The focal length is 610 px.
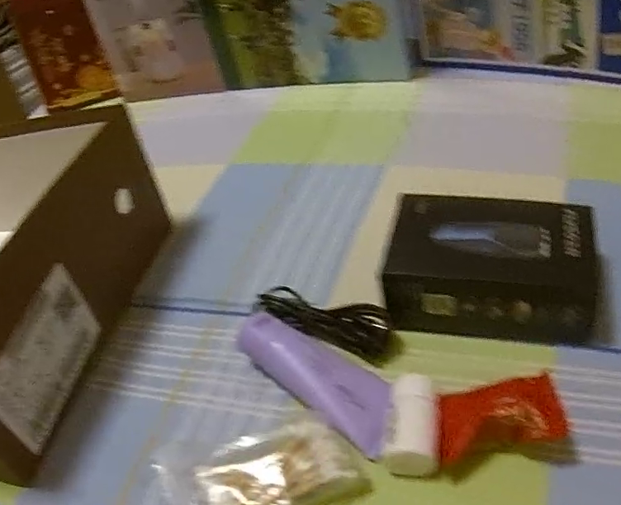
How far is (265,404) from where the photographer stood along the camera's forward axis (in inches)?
13.70

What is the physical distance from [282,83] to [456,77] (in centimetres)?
18.3

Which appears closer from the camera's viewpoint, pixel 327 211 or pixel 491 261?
pixel 491 261

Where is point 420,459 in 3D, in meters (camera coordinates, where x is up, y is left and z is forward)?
(-0.098, -0.054, 0.282)

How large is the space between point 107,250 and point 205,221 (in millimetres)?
106

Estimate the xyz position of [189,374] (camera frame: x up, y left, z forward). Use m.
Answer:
(-0.076, 0.076, 0.377)

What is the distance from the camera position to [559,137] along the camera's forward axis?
1.657 ft

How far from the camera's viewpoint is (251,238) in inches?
18.45

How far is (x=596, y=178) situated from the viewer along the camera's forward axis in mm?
456

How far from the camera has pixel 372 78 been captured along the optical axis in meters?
0.631

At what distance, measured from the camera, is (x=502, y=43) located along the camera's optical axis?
0.592 meters

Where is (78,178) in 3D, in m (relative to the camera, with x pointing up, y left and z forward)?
(0.051, 0.146, 0.376)

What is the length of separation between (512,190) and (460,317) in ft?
0.502

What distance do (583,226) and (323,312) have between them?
0.553 feet

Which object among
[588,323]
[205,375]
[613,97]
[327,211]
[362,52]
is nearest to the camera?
[588,323]

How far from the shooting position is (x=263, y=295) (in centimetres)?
39.4

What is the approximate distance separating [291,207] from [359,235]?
69mm

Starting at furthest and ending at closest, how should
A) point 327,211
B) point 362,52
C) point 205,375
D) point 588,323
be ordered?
point 362,52, point 327,211, point 205,375, point 588,323

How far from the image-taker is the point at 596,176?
18.02 inches

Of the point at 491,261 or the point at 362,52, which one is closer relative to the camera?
the point at 491,261

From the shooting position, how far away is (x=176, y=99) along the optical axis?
2.280 ft

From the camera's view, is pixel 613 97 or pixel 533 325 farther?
pixel 613 97

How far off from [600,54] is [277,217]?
0.371 metres
